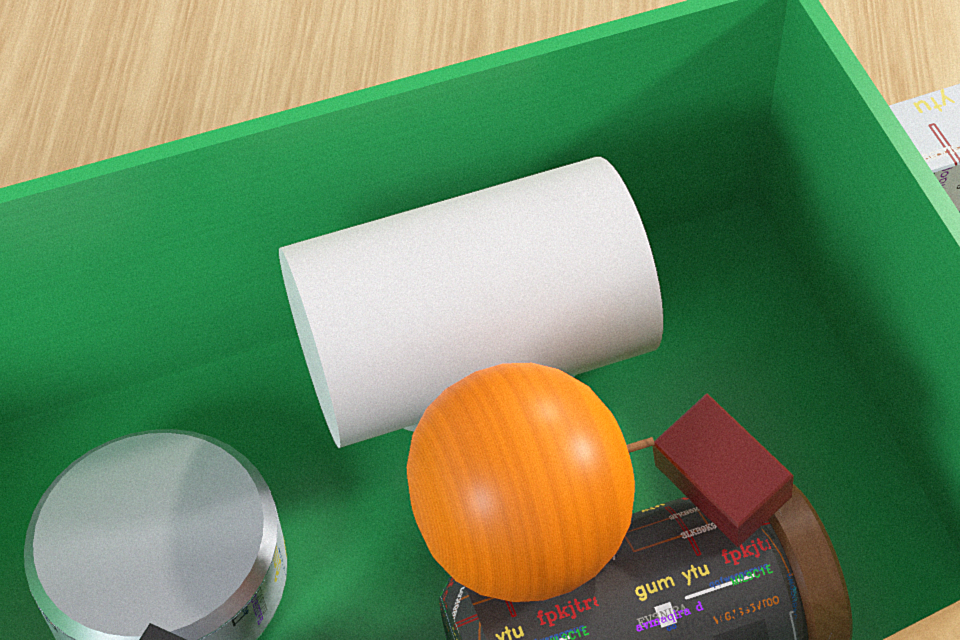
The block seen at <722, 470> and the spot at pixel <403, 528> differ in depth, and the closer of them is the block seen at <722, 470>.
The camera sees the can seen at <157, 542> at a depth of 57.7 cm.
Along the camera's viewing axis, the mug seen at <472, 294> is 55.1 cm out.
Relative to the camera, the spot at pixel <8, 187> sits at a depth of 56.1 cm.
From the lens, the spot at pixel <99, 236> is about 58.5 cm away.
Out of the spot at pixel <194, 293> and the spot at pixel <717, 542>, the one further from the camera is the spot at pixel <194, 293>.
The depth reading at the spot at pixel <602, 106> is 62.0 cm.
